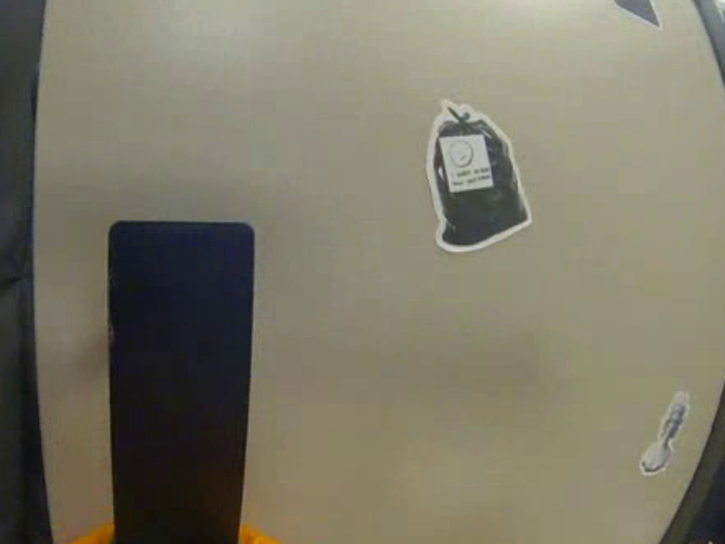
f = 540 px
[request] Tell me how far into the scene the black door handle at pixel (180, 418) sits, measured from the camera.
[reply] 0.119 m
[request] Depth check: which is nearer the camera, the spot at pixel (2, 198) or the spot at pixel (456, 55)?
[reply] the spot at pixel (456, 55)
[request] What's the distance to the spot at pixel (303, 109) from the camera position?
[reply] 0.159 m
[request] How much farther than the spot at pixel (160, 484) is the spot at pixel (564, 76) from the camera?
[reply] 0.079 m
